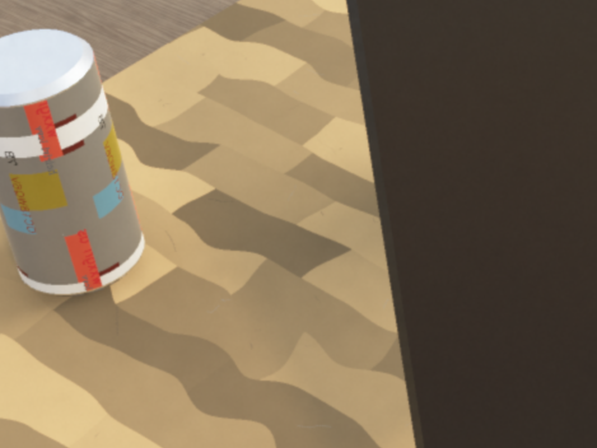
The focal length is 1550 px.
For this image, determine the depth of the can seen at (52, 161).
A. 743mm
B. 408mm
=> A
Point (158, 261): more than 400mm from the lens or not?
A. No
B. Yes
=> B
please estimate depth for point (13, 261)
A. 1750mm
B. 828mm
=> B
Camera distance of point (55, 15)?
A. 5271mm
B. 10240mm
C. 2713mm
D. 19892mm
=> C
Give me the direct distance from the can seen at (52, 161) to point (443, 432).
A. 328mm
B. 619mm
=> A
Figure out whether point (443, 432) or point (120, 131) is nearer the camera.
A. point (443, 432)
B. point (120, 131)
=> A
What's the camera depth reading for point (122, 141)?
A. 905mm
B. 1335mm
=> A
what is distance of point (546, 189) to the camera
A. 860mm
B. 436mm
=> B
